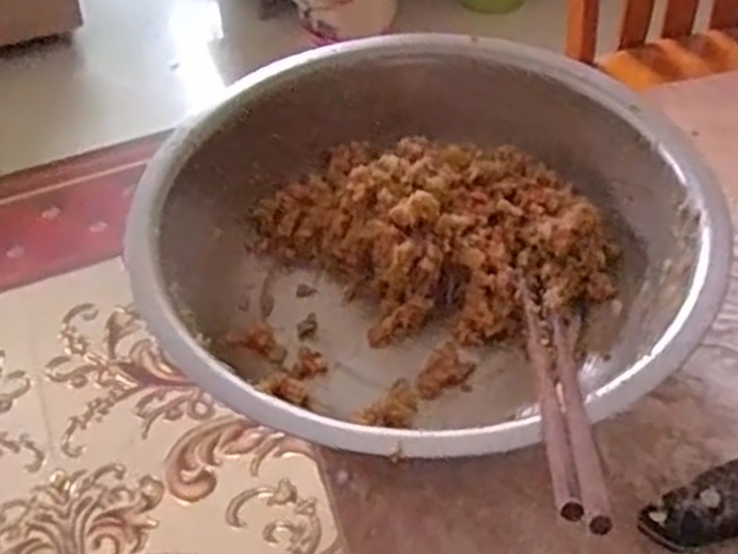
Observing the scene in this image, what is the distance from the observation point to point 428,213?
1.501ft

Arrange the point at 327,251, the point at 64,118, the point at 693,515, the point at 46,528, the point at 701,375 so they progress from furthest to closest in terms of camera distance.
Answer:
the point at 64,118, the point at 46,528, the point at 327,251, the point at 701,375, the point at 693,515

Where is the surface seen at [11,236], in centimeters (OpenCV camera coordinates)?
(-67.1, -7.5, 162.0)

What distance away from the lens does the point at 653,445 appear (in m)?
0.41

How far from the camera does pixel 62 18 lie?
2.02 m

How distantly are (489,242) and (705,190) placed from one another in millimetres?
111

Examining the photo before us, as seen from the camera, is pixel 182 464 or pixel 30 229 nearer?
pixel 182 464

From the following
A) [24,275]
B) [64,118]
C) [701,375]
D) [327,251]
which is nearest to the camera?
[701,375]

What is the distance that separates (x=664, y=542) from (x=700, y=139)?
12.05 inches

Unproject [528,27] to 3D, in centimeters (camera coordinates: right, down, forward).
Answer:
(38.1, -59.7, 205.3)

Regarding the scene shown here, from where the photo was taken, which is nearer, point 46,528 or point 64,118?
point 46,528

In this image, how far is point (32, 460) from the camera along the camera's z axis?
130.3 centimetres

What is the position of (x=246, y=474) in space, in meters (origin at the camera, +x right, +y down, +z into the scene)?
(-0.176, 0.284, 1.243)

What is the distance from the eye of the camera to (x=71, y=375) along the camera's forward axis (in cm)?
139.6

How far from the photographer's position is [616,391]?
0.34 metres

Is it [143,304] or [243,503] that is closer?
[143,304]

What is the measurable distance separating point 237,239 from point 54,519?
0.89m

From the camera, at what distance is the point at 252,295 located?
1.565 feet

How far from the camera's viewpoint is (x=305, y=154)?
0.51 meters

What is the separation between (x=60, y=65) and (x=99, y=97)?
113 mm

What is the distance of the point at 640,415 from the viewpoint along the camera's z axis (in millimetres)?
424

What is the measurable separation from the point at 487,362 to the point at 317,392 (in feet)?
0.30

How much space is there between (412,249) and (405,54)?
13.3 centimetres
